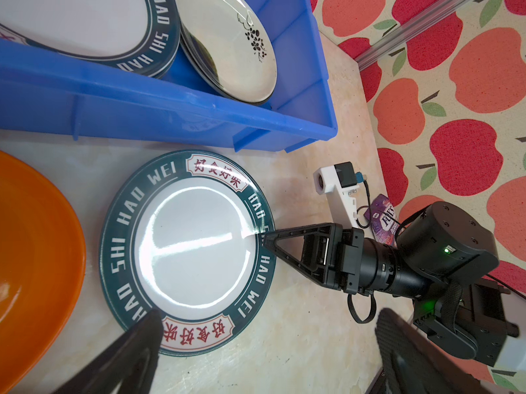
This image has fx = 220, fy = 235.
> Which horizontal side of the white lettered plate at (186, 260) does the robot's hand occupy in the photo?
right
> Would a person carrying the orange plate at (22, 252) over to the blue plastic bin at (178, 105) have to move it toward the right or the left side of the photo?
right
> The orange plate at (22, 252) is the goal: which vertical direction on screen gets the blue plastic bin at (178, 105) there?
down
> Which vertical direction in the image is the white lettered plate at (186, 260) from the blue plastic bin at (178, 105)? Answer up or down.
down
